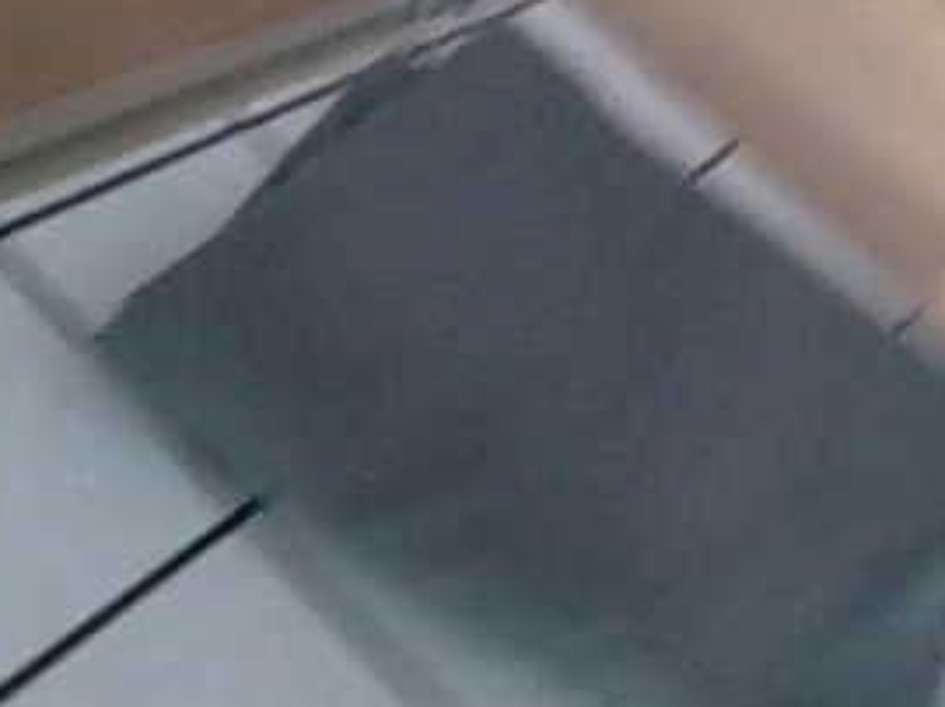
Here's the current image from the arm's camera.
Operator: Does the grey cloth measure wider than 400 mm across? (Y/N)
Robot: N
